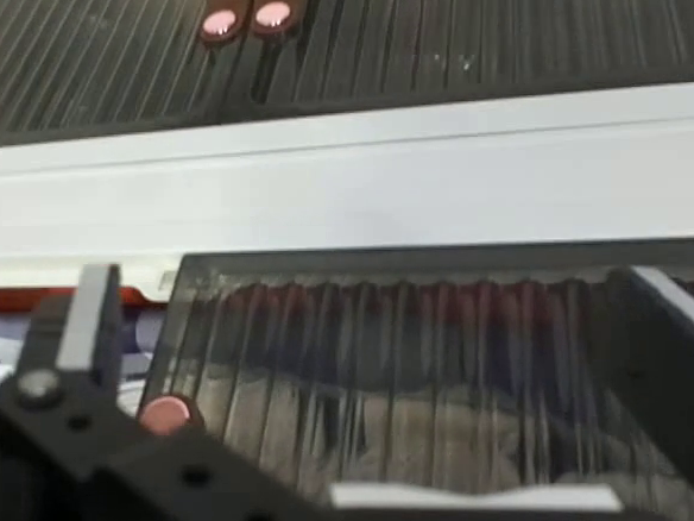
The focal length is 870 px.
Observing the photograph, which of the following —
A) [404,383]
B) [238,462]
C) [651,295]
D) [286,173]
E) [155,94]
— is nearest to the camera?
[238,462]

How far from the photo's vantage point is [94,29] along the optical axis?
40.5cm

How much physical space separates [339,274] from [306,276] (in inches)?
0.42

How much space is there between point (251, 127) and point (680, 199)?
0.471ft

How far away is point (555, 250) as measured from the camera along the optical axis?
10.24 inches

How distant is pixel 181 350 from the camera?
26.8cm

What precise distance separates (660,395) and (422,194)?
0.449 feet

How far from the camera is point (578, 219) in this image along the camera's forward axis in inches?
10.35

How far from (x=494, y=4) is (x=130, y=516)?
0.287 meters

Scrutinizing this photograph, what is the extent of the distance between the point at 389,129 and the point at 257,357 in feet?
0.306

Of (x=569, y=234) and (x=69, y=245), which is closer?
(x=569, y=234)

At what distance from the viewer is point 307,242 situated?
0.923 ft

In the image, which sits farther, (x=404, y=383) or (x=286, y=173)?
(x=286, y=173)

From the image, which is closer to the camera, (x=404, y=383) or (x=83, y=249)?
(x=404, y=383)

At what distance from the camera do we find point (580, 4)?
0.325m

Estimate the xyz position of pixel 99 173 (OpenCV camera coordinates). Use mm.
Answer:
(-96, -34, 327)

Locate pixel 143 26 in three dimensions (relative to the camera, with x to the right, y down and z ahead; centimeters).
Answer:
(-9.5, -10.9, 39.3)

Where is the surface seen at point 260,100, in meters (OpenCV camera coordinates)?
(-0.033, -0.062, 0.334)

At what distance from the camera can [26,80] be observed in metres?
0.389

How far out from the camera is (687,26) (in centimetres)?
30.5

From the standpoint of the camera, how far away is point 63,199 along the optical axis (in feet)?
1.060

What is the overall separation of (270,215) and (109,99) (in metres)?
0.117

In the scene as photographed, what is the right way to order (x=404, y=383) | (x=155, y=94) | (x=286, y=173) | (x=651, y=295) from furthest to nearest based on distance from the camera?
(x=155, y=94), (x=286, y=173), (x=404, y=383), (x=651, y=295)
